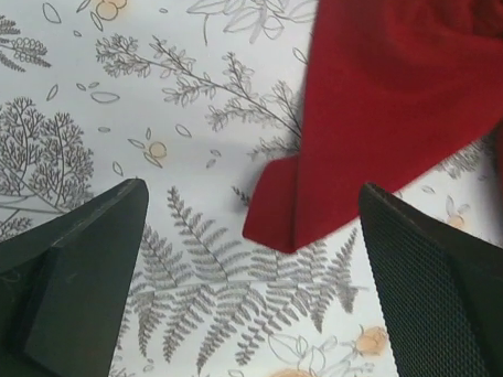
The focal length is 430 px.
Quick check: fingertips to the red cloth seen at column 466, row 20, along the approach axis, how far (mm)? -> 80
State whether the red cloth appears left or right of the gripper. -> right
